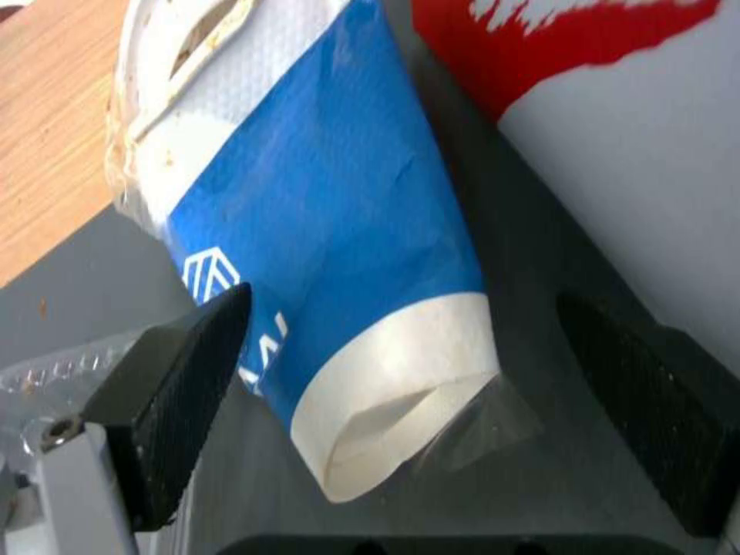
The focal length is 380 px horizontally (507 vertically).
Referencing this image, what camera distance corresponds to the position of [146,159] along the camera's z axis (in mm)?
115

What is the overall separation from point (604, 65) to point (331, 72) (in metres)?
0.072

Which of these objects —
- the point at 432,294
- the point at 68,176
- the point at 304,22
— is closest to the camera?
the point at 432,294

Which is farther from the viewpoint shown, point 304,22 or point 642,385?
point 304,22

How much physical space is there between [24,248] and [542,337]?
0.269 meters

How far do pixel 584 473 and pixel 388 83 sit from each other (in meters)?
0.106

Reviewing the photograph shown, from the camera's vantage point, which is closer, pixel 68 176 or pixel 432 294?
pixel 432 294

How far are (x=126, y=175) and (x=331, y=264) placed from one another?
69 millimetres

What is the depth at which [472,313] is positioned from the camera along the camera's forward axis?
3.45 inches

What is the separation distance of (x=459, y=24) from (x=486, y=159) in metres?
0.043

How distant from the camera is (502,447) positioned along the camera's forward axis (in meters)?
0.121

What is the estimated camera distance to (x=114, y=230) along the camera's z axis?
19.6cm

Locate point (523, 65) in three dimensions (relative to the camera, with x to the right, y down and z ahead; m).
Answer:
(0.045, -0.048, 0.113)

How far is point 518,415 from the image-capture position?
0.403 feet

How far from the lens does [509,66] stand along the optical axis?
0.120 metres

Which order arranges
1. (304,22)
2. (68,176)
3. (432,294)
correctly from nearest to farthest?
1. (432,294)
2. (304,22)
3. (68,176)

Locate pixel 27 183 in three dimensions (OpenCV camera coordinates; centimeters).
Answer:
(-21.5, -4.5, 23.1)

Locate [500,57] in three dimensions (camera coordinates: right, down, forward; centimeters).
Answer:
(4.2, -5.4, 12.2)

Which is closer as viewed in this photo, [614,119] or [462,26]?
[614,119]

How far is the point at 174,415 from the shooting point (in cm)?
7.9

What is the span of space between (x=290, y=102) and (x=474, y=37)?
0.069 m

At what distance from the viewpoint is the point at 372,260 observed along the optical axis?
0.096 meters

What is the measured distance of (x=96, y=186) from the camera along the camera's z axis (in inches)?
8.44
